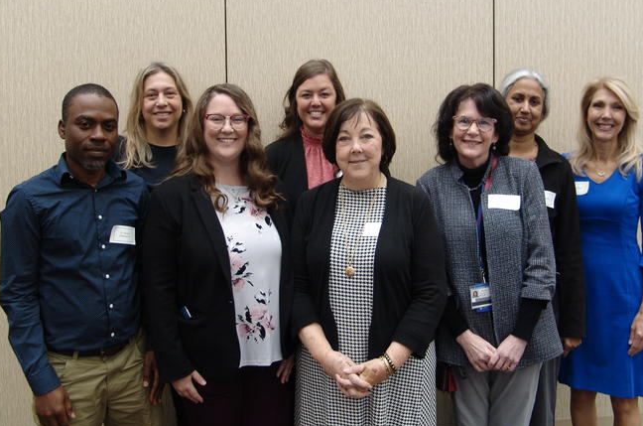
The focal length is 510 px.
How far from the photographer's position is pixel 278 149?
8.19ft

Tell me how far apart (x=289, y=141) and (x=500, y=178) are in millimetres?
1030

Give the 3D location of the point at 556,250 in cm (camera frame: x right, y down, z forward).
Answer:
(105, 17, 225)

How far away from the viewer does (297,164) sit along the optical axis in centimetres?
242

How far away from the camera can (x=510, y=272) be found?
77.6 inches

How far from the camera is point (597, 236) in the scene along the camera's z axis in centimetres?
237

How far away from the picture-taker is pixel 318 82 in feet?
7.89

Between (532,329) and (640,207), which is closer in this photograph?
(532,329)

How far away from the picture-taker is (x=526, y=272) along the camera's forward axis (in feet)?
6.48

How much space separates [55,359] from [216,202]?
0.82m

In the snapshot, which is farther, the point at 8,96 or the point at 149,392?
the point at 8,96

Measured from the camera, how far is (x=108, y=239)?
1.90 meters

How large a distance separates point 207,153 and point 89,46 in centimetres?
128

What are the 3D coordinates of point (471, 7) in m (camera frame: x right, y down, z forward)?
(0.86, -1.18, 2.90)

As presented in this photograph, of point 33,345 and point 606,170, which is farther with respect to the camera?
point 606,170

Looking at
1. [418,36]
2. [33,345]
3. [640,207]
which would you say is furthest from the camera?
[418,36]

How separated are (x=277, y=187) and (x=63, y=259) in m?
0.83

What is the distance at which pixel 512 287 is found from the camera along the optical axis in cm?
197

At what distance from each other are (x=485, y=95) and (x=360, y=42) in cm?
107

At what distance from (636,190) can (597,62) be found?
1.03 m

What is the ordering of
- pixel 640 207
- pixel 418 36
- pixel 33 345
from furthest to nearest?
pixel 418 36
pixel 640 207
pixel 33 345

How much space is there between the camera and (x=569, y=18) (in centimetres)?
295

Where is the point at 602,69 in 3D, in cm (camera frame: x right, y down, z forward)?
(168, -86, 301)
